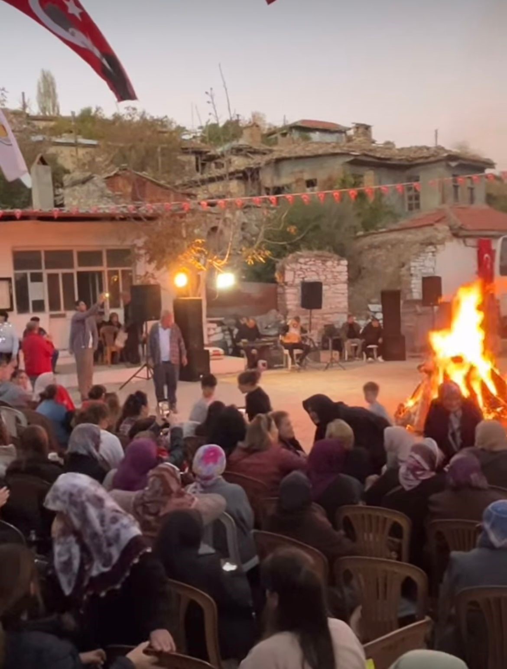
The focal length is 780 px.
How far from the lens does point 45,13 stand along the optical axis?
7.09m

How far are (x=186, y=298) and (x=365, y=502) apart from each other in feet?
35.6

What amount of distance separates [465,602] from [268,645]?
106cm

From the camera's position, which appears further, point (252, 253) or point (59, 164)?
point (59, 164)

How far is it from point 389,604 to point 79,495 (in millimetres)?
1481

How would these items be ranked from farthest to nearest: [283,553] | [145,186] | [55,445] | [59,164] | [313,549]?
[59,164] > [145,186] > [55,445] > [313,549] > [283,553]

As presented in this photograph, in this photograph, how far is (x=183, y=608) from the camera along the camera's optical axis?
10.2 feet

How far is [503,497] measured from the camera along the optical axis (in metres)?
4.10

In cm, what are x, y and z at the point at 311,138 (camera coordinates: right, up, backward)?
(307, 1032, -4091)

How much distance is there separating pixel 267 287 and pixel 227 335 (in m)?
4.33

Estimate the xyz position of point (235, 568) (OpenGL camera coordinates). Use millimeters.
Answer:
(-84, -1120, -3709)

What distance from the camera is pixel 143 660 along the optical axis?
258 cm

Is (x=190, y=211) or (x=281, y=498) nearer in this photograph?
(x=281, y=498)

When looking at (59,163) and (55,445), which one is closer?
(55,445)

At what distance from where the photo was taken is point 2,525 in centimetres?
379

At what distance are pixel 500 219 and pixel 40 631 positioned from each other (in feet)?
92.4

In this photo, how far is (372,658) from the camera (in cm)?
251

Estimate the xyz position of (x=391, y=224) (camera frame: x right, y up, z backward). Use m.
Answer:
(5.29, 4.20, -29.64)

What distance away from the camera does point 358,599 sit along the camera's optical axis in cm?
340

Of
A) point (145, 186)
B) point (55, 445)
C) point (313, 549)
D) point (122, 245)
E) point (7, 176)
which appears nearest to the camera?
point (313, 549)

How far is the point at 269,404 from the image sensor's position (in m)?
7.55

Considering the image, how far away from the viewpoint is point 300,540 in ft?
12.2

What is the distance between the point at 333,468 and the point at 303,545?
1.07m
